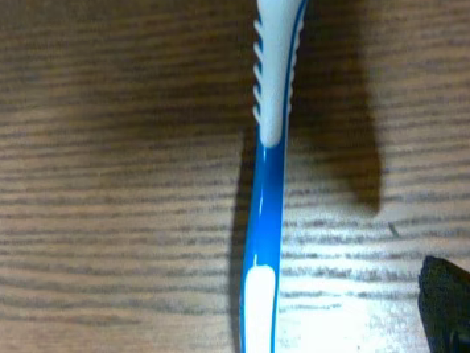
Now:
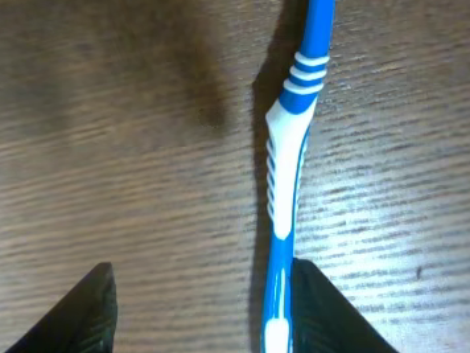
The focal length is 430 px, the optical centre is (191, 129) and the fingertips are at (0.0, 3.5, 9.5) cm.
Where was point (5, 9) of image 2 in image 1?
out of view
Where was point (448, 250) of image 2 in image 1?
[434, 201]
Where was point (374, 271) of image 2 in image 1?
[344, 221]
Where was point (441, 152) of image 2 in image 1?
[431, 66]
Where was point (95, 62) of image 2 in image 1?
out of view
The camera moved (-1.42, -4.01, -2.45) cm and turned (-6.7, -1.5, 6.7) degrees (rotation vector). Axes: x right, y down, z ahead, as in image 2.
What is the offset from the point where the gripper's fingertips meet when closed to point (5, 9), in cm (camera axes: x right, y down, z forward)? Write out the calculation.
Match in image 1: out of view, so can't triangulate
Depth ≈ 10.9 cm
Right of the camera = (x - centre x) × depth / focal length = (5 - 191) × 10.9 / 430 = -4.7 cm
Down from the camera = (y - centre y) × depth / focal length = (9 - 129) × 10.9 / 430 = -3.0 cm
Offset = (right, down, depth) - fingertips = (-4.7, -3.0, 10.9) - (0.0, 3.5, 9.5) = (-4.7, -6.5, 1.4) cm
If I closed now, would that point be between the fingertips? no
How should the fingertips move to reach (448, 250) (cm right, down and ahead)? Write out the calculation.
Match in image 1: (434, 201)
Lens distortion: small
Corrected for the turn = (434, 201) rotated by (6.7, 1.5, -6.7) degrees = (451, 121)
Parallax in y = 121 - 250 = -129 px
Pixels from centre = 121 - 129 = -8 px
Depth = (focal length × move down - pixels from centre × move ahead) / parallax = (430 × (-4.01) - (-8) × (-2.45)) / (-129) = (-1724.3 - 19.6) / (-129) = -1743.9 / (-129) = 13.5 cm
Right of the camera = (x - centre x) × depth / focal length = (448 - 191) × 13.5 / 430 = 8.1 cm
Down from the camera = (y - centre y) × depth / focal length = (250 - 129) × 13.5 / 430 = 3.8 cm
Offset = (right, down, depth) - fingertips = (8.1, 3.8, 13.5) - (0.0, 3.5, 9.5) = (8.1, 0.3, 4.0) cm
If I closed now, would that point be between the fingertips? no
